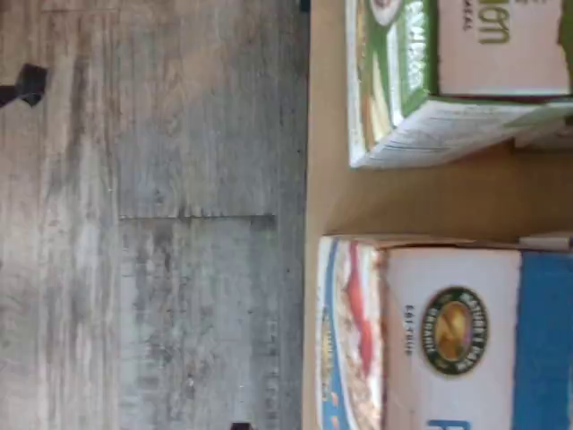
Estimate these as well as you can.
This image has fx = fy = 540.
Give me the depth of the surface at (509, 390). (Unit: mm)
173
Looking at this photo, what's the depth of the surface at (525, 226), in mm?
368
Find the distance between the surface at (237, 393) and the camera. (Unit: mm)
450
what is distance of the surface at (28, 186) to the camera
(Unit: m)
0.460
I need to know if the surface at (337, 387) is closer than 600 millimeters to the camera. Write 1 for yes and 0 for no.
1
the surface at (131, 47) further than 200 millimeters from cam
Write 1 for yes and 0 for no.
1
